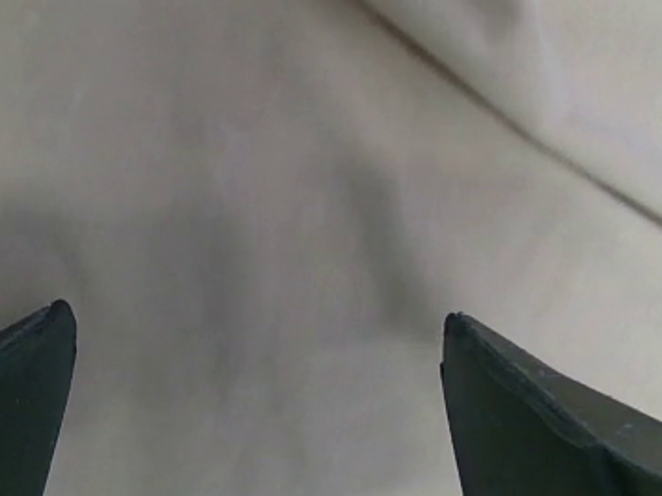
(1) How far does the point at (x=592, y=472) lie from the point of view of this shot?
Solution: Around 8 centimeters
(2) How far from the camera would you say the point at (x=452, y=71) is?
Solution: Around 18 centimeters
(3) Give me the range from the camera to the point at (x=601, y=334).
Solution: Around 22 centimeters
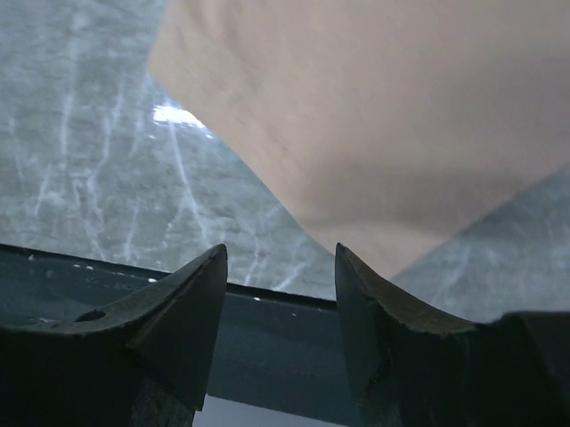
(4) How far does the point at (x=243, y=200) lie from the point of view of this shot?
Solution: Around 21 centimeters
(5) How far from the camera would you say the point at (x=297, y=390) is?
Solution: Around 27 centimeters
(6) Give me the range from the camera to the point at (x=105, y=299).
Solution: Around 27 centimeters
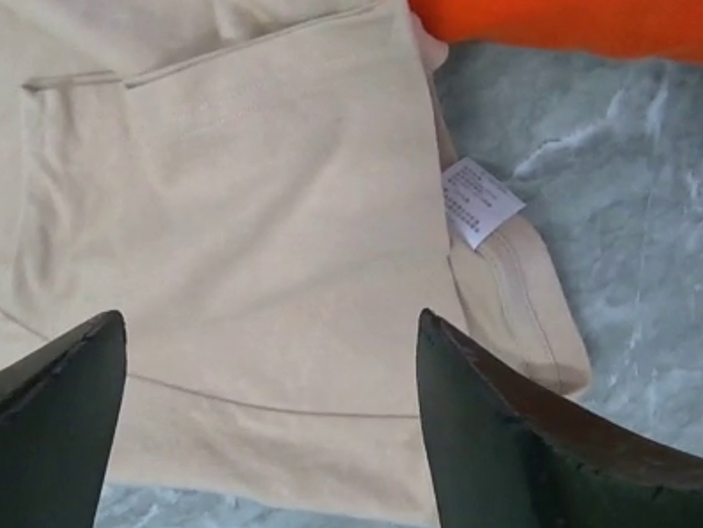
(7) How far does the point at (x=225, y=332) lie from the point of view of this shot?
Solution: Around 30 centimeters
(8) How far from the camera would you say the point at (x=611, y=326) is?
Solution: Around 30 centimeters
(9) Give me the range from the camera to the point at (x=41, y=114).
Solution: Around 28 centimeters
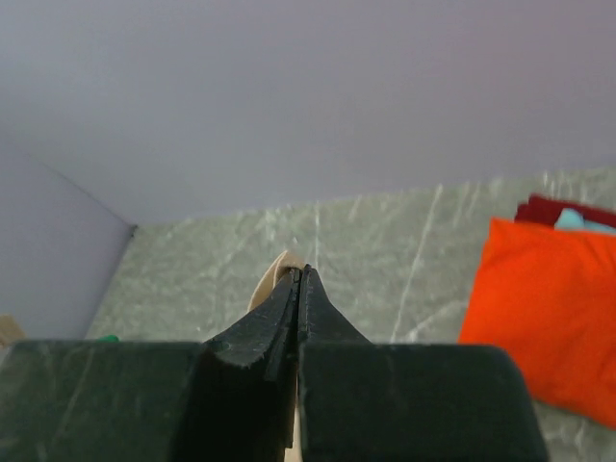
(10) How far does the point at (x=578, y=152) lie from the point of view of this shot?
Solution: Around 56 centimeters
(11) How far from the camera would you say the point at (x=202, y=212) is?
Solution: Around 90 centimeters
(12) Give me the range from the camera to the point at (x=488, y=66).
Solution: Around 47 centimeters
